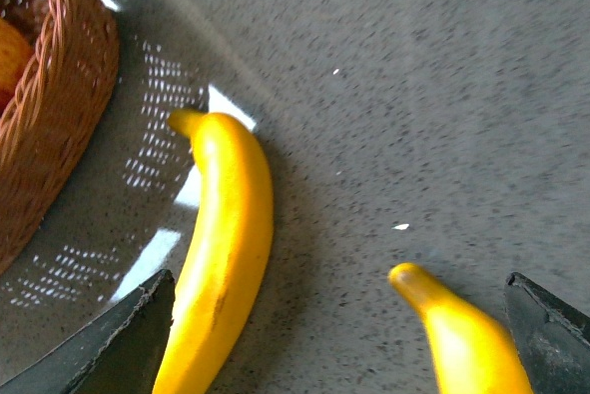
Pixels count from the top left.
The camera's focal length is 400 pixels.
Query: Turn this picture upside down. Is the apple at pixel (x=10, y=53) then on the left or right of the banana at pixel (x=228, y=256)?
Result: right
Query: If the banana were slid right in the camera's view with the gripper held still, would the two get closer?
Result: yes
